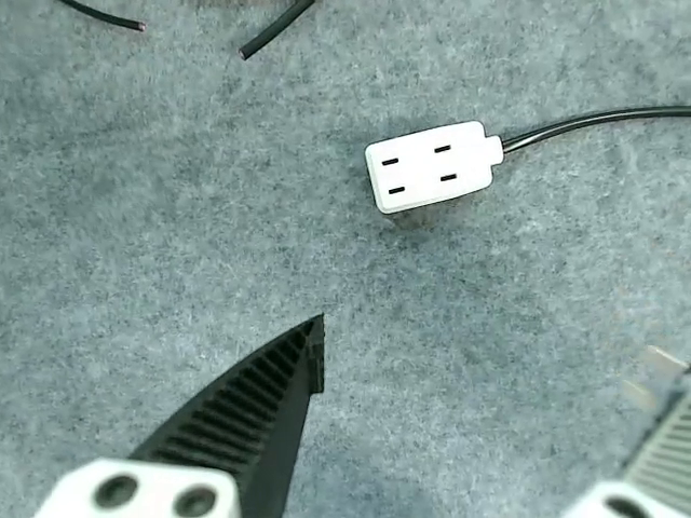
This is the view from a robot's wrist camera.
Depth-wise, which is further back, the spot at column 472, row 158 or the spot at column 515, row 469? spot at column 515, row 469
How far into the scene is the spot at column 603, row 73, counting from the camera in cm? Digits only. 20.6
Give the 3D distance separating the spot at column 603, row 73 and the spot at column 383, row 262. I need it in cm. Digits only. 12.2
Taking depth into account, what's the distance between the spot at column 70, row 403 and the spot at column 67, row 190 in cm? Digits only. 10.8
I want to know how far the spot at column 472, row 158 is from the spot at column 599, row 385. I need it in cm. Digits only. 12.0
